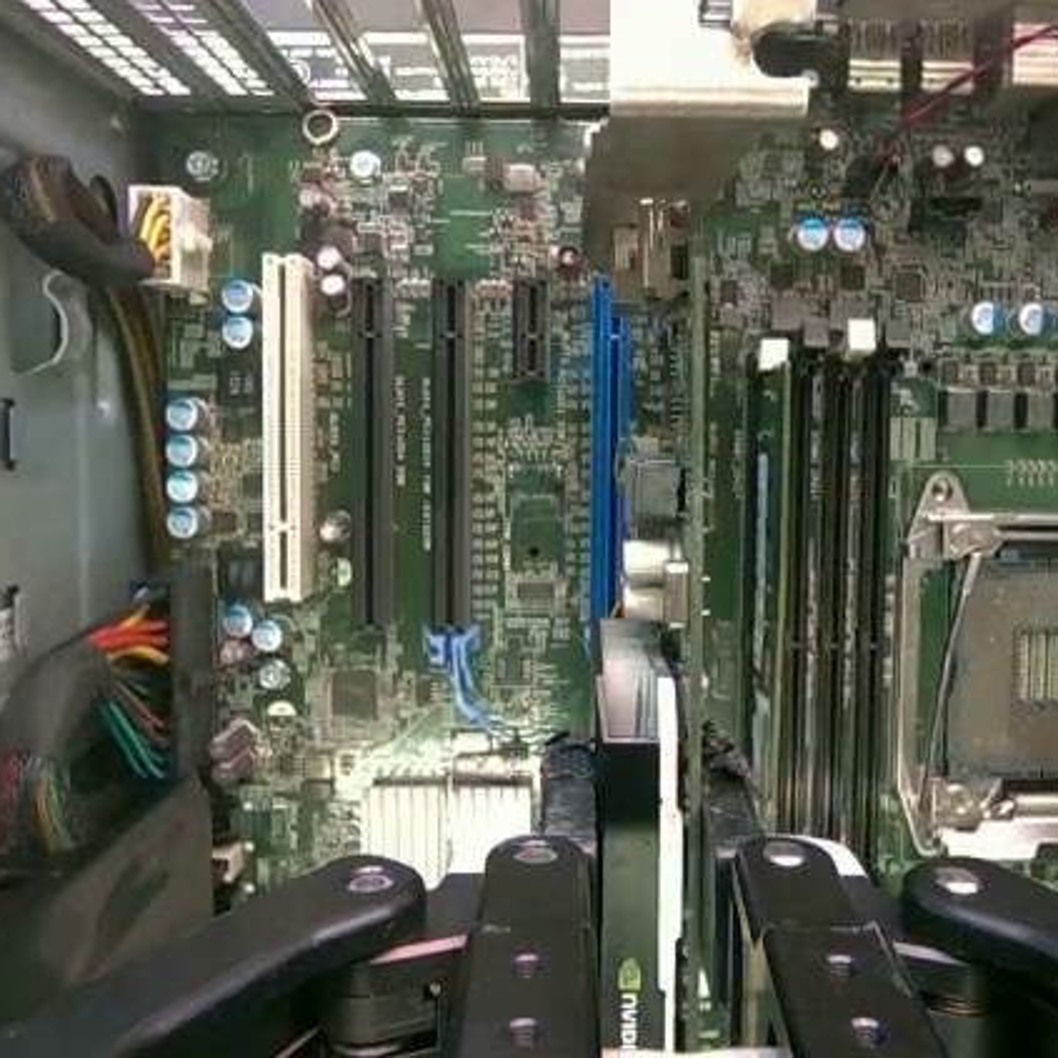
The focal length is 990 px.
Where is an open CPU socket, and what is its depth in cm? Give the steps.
Position in the image: (1041, 671)
Endpoints: (1039, 852), (1044, 512)
Apparent span = √((1044 − 1039)² + (852 − 512)²) = 340 px
Real span ≈ 8.9 cm
Depth = focal length × real span ÷ apparent span = 990 × 8.9 ÷ 340 = 25.9 cm
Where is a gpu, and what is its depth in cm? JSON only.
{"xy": [636, 784], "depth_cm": 13.0}
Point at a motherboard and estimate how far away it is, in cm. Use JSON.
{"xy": [516, 508], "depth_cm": 25.7}
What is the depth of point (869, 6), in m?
0.23
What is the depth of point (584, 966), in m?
0.08
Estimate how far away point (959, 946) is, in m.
0.09
